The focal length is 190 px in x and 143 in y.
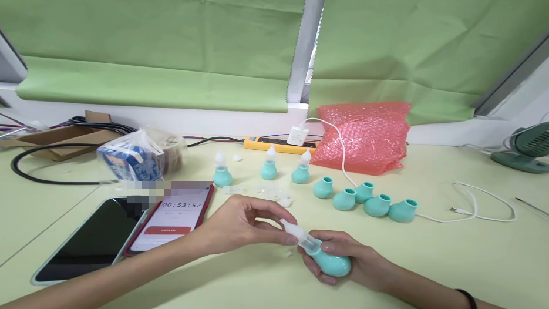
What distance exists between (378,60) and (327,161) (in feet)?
1.145

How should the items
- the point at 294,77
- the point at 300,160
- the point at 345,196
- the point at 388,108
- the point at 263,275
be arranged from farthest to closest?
the point at 294,77 → the point at 388,108 → the point at 300,160 → the point at 345,196 → the point at 263,275

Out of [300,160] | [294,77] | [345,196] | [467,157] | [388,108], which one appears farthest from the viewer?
[467,157]

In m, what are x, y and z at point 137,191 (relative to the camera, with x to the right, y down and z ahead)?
(-0.242, 0.087, 0.320)

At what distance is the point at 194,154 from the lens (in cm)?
46.9

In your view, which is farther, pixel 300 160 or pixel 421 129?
pixel 421 129

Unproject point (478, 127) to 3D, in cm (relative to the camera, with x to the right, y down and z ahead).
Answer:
(73.3, -12.5, 69.1)

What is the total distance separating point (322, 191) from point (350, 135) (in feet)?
0.682

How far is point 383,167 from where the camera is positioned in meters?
0.443

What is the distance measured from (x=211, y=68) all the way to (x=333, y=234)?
0.614m

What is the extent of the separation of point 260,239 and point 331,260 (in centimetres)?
9.3

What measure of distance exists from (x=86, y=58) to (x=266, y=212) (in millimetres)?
727

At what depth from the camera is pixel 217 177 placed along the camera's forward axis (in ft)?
1.162

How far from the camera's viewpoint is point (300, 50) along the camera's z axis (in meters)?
0.523

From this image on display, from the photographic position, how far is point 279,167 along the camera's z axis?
48.1 centimetres

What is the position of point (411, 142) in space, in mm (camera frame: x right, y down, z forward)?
(505, -56, 699)

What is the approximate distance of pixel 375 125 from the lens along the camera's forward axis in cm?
44.9

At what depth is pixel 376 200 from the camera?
1.039ft

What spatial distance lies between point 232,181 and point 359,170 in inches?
11.87

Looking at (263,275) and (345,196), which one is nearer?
(263,275)

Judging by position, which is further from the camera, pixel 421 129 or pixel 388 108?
pixel 421 129

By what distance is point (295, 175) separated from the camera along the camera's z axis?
0.393 meters

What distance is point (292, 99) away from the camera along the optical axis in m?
0.605
